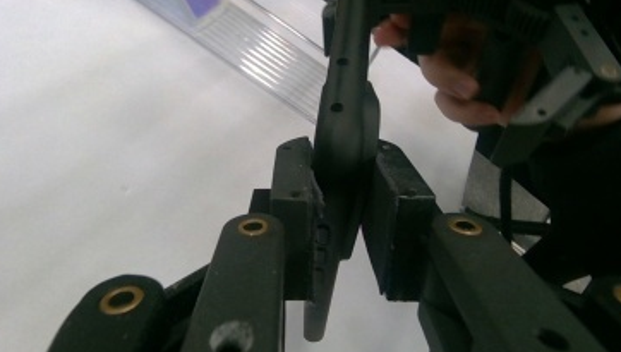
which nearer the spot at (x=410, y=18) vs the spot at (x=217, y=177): The spot at (x=410, y=18)
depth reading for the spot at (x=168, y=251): 239 mm
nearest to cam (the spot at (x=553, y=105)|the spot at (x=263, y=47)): The spot at (x=553, y=105)
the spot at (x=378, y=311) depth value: 283 mm
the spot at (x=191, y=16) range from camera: 356 mm
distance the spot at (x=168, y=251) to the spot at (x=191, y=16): 239 mm
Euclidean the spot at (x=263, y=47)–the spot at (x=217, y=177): 180 mm
